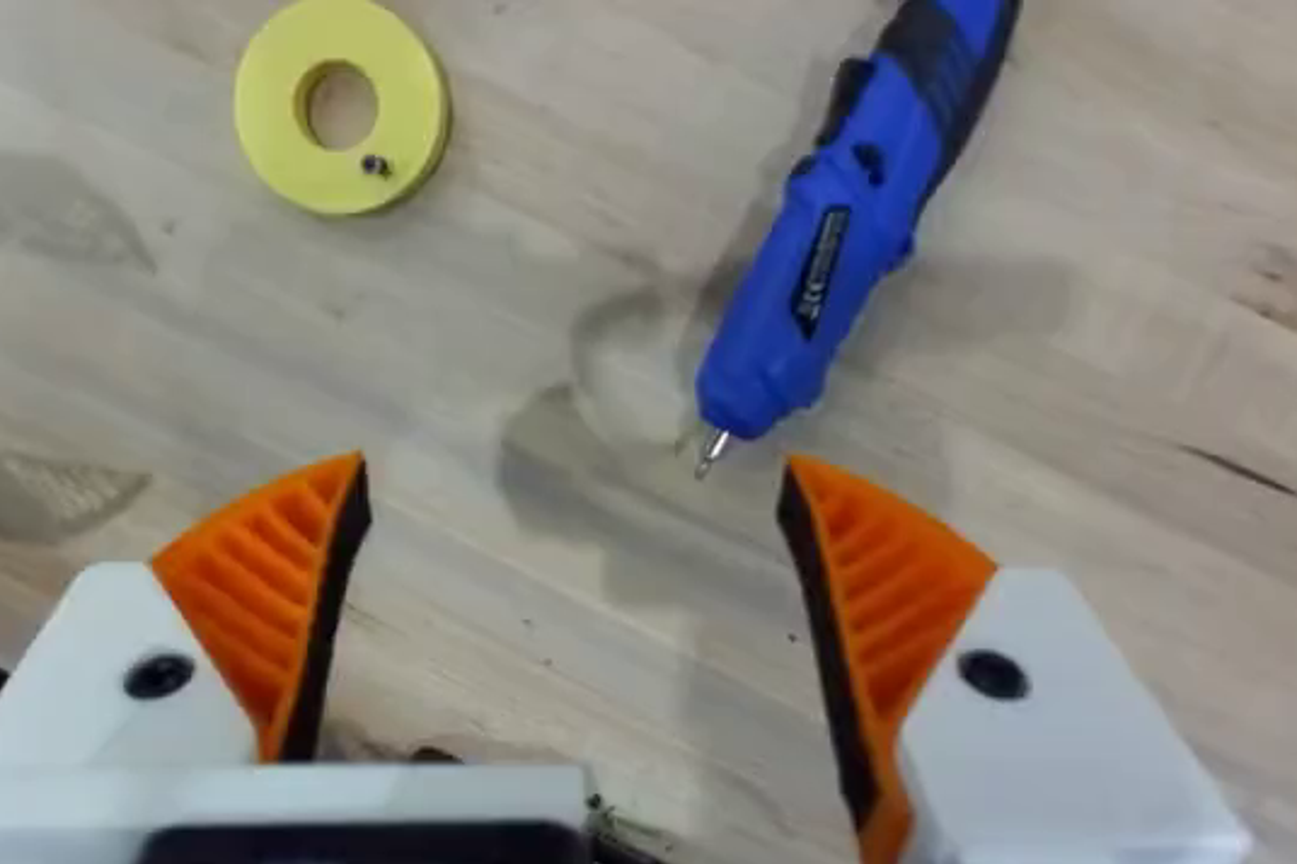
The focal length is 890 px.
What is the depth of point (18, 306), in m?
0.413
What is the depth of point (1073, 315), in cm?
37.1
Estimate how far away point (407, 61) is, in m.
0.364
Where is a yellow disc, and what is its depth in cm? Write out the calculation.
Pixel: (315, 35)
Endpoints: (235, 107), (448, 107)
Apparent size = 448 - 235 = 213 px
True size: about 9.1 cm
Depth = focal length * true size / apparent size = 890 * 9.1 / 213 = 38.0 cm
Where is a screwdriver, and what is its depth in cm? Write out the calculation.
Pixel: (913, 93)
Endpoints: (786, 203), (902, 261)
Apparent size = sqrt((902 - 786)^2 + (261 - 203)^2) = 130 px
True size: about 5.1 cm
Depth = focal length * true size / apparent size = 890 * 5.1 / 130 = 34.9 cm
